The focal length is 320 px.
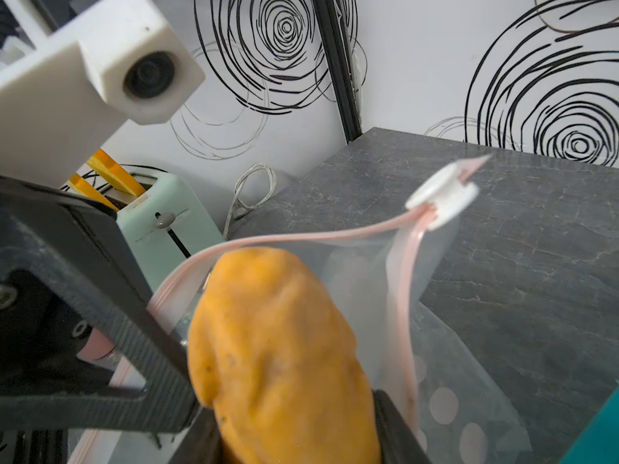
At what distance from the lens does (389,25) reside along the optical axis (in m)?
0.579

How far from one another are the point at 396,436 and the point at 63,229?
0.354ft

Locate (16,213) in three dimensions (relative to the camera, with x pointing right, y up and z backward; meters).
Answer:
(-0.082, 0.005, -0.085)

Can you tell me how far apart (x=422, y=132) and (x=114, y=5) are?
62.1 centimetres

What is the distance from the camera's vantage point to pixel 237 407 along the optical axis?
0.222 feet

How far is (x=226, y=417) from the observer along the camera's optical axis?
0.233 ft

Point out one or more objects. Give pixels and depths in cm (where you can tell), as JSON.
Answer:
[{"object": "potato", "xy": [280, 376], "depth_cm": 6.9}, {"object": "white slider", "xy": [442, 197]}]

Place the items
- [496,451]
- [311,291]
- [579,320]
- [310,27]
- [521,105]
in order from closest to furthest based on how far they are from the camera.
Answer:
[311,291], [496,451], [579,320], [521,105], [310,27]

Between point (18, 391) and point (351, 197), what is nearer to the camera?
point (18, 391)

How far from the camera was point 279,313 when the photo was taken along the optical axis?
0.073 meters

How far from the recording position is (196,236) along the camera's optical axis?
40.5cm

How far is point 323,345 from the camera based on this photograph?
0.075 meters

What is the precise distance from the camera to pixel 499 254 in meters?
0.366

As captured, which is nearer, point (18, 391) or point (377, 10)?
point (18, 391)

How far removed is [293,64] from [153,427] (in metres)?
0.665

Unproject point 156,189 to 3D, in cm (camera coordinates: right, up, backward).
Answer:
(-18.9, 4.8, -38.2)

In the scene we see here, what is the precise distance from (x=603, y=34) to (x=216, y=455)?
0.528 m

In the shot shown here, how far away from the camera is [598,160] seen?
426 mm
